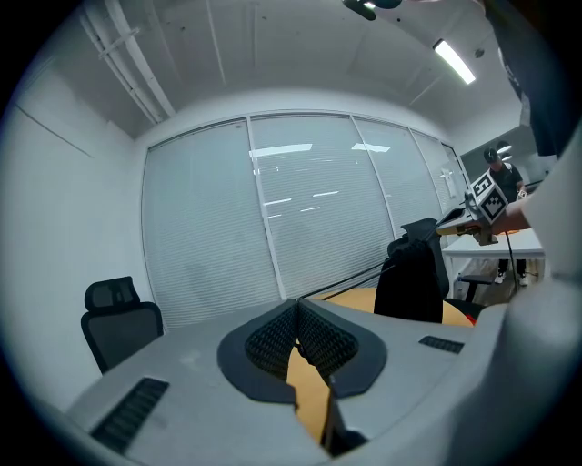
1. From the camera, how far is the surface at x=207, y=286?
The camera is separated from the surface at x=207, y=286 by 33.2 inches.
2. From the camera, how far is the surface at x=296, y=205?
The camera is separated from the surface at x=296, y=205 by 38.3 inches.
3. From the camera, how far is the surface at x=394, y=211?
The camera is separated from the surface at x=394, y=211 by 42.2 inches.
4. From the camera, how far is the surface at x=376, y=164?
The camera is separated from the surface at x=376, y=164 by 43.2 inches.
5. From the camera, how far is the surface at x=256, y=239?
The camera is separated from the surface at x=256, y=239 by 36.3 inches.
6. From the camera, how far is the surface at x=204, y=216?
The camera is separated from the surface at x=204, y=216 by 34.8 inches.
